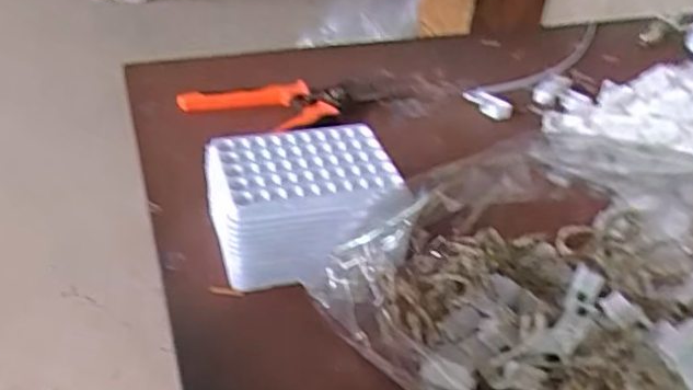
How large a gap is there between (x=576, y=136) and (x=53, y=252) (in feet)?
4.223

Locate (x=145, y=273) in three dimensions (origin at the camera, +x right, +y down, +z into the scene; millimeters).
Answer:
(-435, 169, 1435)

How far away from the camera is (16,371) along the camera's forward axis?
126.5 cm

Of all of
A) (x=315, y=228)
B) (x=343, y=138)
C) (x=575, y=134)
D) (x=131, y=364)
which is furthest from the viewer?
(x=131, y=364)

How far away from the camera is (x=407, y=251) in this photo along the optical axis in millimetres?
489

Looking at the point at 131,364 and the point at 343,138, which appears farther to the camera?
the point at 131,364

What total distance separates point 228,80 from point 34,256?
1.000 metres

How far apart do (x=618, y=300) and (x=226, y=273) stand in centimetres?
24.9

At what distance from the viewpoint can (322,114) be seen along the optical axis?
2.153 feet

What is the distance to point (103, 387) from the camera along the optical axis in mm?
1225

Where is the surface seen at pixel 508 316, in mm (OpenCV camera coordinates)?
(98, 74, 422)

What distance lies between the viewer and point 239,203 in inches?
17.58

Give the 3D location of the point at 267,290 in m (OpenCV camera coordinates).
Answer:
(-0.056, 0.068, 0.475)

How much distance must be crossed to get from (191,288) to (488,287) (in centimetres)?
20.2

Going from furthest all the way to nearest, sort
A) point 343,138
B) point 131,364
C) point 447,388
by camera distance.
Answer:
point 131,364 > point 343,138 > point 447,388

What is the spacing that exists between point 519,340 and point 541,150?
28.5 cm

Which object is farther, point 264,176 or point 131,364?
point 131,364

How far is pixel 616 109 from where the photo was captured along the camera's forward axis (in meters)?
0.613

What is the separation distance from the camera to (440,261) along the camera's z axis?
453 millimetres

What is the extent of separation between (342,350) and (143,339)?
3.289 feet

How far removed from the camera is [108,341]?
1.373 m

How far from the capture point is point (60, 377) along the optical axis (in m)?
1.233

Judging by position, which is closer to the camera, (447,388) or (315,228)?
(447,388)
